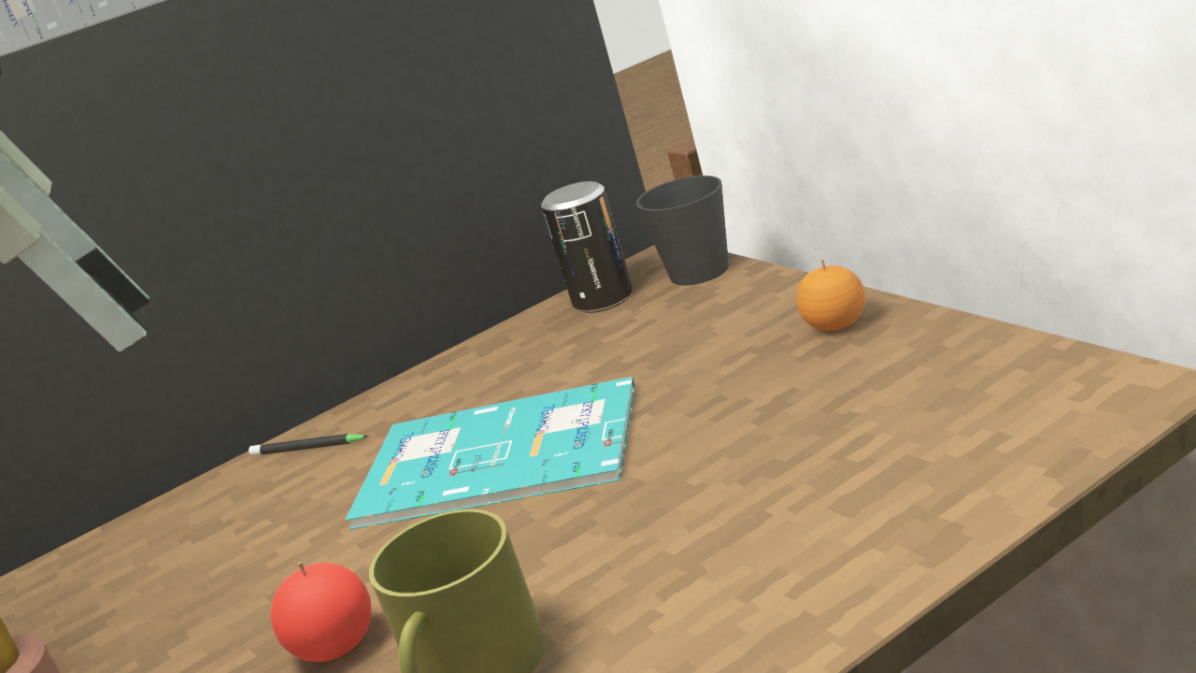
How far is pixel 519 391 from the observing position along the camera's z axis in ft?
3.893

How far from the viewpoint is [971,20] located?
1.036 meters

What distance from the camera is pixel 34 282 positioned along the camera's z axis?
3.734ft

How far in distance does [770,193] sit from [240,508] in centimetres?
64.1

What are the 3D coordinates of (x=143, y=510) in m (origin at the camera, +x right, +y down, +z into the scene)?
(-0.421, 0.161, 1.177)

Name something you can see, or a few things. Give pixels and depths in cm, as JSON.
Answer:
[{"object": "can", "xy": [587, 247], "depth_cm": 127.2}, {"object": "pen", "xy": [304, 444], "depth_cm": 119.4}]

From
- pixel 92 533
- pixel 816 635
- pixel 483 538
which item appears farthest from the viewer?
pixel 92 533

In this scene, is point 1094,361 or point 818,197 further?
point 818,197

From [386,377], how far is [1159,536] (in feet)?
2.506

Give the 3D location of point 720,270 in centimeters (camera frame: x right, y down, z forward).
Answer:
(12.6, -6.8, 130.3)

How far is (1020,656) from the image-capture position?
4.494 ft

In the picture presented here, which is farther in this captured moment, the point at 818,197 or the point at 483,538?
the point at 818,197

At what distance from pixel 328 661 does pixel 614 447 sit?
27.9cm

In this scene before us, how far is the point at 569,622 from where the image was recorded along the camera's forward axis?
842 mm

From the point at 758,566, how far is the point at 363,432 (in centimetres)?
49.1

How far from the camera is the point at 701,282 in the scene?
4.264ft

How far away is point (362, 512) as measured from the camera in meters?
1.035

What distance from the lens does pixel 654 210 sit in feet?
4.145
